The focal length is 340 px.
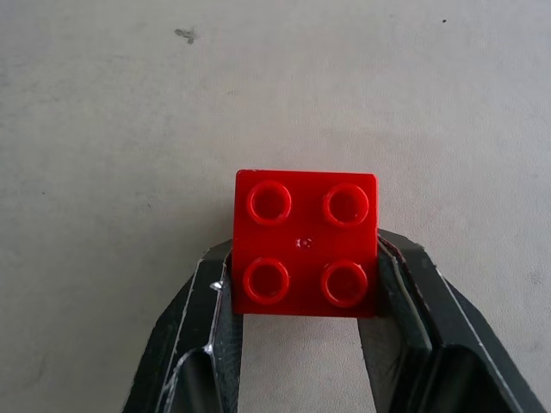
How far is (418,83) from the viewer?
12.0cm

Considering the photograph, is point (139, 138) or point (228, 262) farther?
point (139, 138)

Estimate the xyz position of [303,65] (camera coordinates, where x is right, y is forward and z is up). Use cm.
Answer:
(1.2, 12.2, 5.1)

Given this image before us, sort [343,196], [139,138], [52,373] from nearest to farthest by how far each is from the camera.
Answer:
[343,196] < [52,373] < [139,138]

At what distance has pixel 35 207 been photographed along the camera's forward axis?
11.3 cm

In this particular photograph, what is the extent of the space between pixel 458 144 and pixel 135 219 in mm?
112

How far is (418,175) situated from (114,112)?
0.356ft

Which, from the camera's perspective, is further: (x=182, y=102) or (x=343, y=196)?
(x=182, y=102)

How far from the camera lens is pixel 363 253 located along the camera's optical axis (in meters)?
0.074

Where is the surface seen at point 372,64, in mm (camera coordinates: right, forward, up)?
(37, 122, 52)

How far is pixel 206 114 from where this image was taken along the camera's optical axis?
0.390 feet

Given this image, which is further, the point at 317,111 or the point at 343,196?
the point at 317,111

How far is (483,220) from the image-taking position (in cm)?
10.9

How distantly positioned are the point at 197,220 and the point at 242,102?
0.045 metres

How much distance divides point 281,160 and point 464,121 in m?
0.066

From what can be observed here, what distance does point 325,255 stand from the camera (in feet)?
0.242

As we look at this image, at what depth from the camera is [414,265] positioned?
70 millimetres

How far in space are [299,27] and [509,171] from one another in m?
0.090

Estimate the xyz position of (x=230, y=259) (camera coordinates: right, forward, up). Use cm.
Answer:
(-1.0, 8.1, -1.3)

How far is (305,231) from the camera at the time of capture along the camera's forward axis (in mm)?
75

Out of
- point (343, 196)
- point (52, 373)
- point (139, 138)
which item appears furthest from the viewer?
point (139, 138)

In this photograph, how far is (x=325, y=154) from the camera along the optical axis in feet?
0.376
